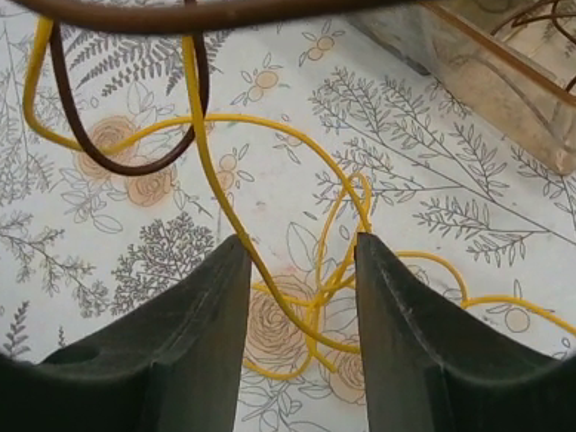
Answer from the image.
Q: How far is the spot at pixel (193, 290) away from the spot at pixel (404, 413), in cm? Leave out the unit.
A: 4.5
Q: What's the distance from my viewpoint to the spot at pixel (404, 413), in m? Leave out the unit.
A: 0.075
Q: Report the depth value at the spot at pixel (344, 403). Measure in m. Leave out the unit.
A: 0.234
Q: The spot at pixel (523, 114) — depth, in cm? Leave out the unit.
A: 21.8
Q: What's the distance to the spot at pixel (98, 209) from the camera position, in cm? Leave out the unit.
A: 31.3
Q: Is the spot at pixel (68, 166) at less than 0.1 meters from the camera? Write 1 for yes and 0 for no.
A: 0
